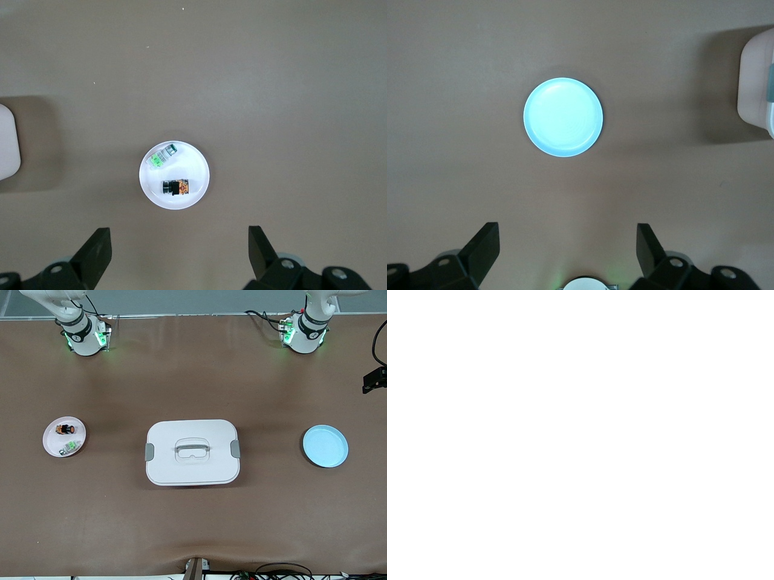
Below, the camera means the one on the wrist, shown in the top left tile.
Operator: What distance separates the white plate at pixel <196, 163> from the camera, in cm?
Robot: 62.1cm
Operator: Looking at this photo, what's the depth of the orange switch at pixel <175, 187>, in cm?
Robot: 60.2cm
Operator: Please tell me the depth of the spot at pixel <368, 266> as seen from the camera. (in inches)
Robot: 25.6in
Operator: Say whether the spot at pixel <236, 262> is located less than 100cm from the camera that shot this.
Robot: yes
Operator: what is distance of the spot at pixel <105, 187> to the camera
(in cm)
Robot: 63.4cm
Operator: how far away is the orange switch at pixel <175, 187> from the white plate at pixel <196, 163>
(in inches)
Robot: 3.3in
